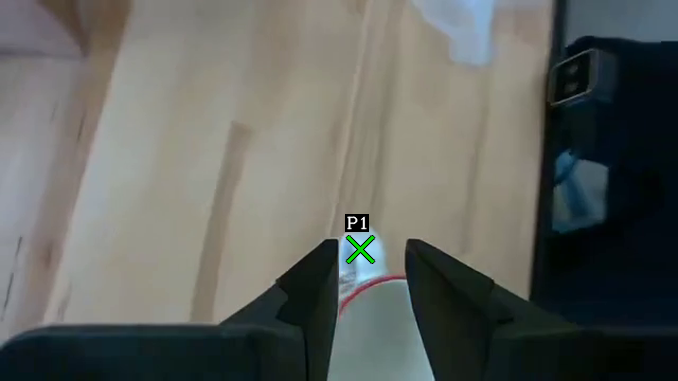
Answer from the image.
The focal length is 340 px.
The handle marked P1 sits 27.2 centimetres from the camera.
